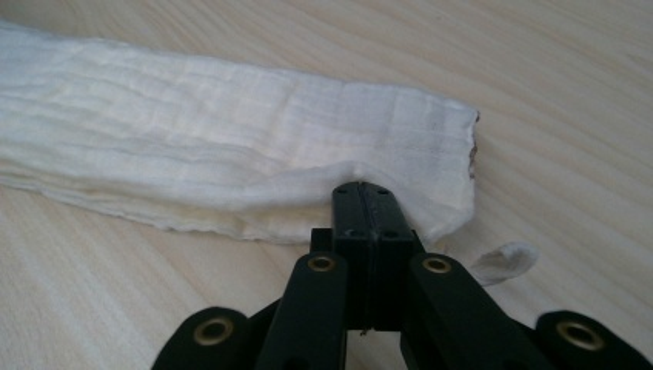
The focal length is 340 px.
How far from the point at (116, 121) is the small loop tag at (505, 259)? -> ~11.8 cm.
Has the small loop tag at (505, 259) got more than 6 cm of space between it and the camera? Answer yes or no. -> Yes.
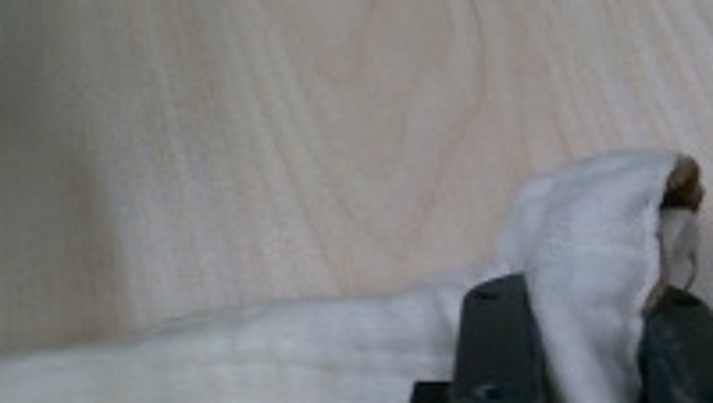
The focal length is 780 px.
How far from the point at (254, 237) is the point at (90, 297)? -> ~2.9 cm.
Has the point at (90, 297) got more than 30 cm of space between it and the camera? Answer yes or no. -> No.
